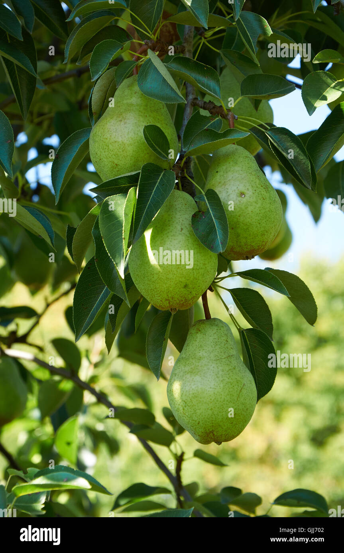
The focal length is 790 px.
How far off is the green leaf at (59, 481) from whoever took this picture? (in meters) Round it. Around 0.64 m.
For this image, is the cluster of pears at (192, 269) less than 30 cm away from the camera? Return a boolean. false
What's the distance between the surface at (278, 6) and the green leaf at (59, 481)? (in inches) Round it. About 21 in apart.
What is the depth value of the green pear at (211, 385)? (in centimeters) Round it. 61 cm or so.
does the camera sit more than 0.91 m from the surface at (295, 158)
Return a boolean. false
